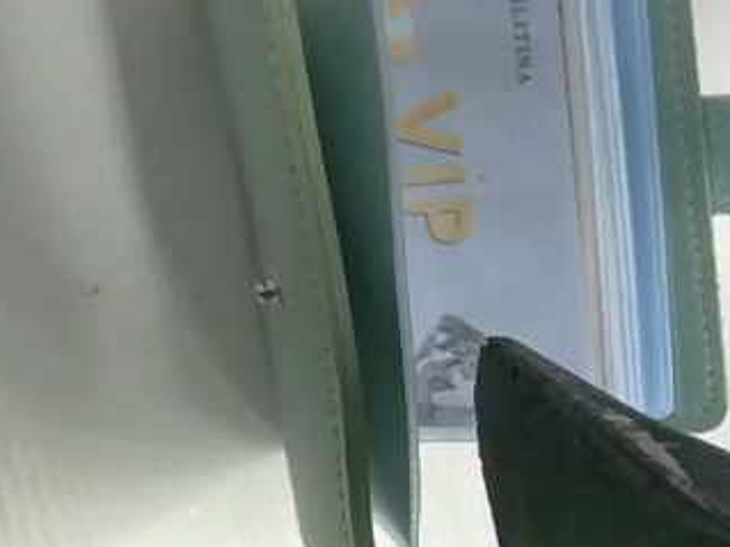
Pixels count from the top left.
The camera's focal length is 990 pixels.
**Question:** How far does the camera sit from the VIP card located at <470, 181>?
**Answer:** about 6.8 inches

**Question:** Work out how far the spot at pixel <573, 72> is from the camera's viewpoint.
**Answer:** about 6.5 inches

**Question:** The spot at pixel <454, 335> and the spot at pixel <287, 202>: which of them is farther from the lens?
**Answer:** the spot at pixel <454, 335>

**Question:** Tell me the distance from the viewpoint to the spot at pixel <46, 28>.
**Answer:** about 6.3 inches

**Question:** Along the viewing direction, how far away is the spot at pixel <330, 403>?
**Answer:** about 6.1 inches

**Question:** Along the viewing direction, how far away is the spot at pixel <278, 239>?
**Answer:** about 6.5 inches

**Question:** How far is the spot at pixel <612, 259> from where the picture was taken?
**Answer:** about 6.9 inches

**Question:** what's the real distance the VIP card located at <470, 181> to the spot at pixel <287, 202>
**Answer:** about 1.4 inches

